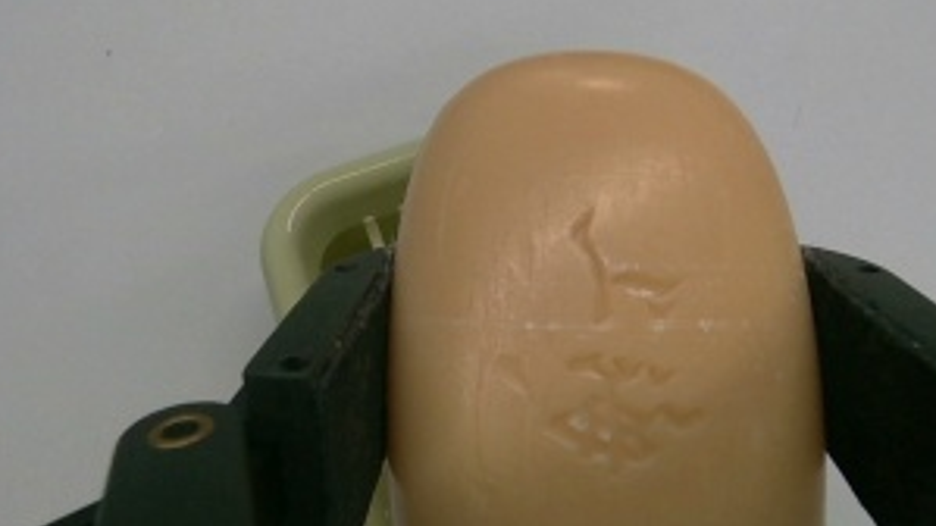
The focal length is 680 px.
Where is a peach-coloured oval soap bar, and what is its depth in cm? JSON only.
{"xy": [605, 449], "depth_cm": 7.3}
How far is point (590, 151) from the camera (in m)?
0.08
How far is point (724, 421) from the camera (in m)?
0.07
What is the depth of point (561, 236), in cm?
8.0
